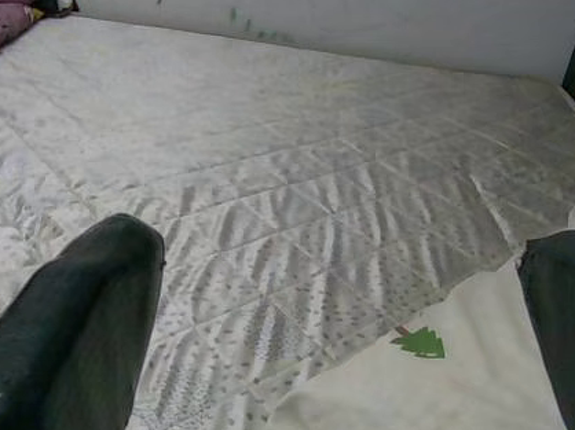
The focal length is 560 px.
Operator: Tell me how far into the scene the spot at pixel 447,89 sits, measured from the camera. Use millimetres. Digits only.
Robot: 1232
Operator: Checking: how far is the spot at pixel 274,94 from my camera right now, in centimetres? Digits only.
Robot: 111.3
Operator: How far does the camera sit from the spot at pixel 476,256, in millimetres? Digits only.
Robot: 746
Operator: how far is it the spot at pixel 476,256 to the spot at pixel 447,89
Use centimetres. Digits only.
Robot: 59.6
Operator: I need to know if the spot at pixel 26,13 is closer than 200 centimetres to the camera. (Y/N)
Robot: Y
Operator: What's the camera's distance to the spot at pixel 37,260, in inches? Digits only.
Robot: 25.6
